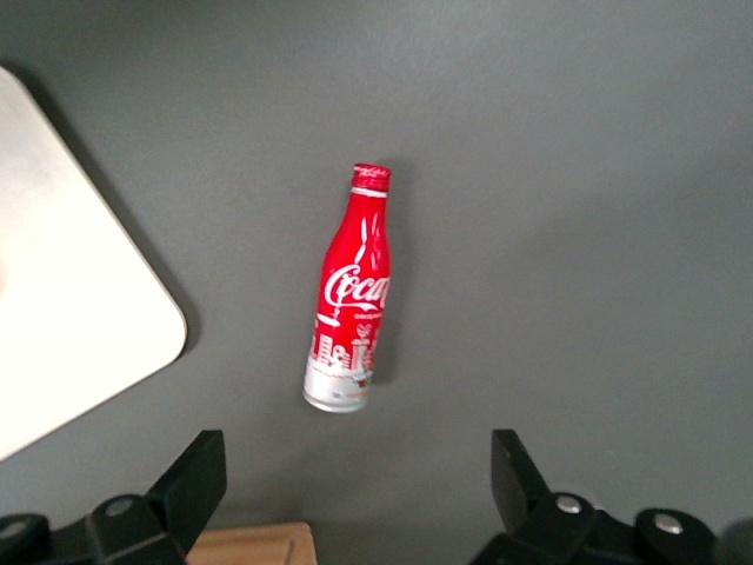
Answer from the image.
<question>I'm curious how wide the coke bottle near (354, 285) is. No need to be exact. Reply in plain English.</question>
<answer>2 inches wide.</answer>
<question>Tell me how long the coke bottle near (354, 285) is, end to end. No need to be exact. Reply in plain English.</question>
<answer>It comes to about 7 inches.</answer>
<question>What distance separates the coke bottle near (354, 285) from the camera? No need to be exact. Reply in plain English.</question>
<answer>Approximately 13 inches.</answer>
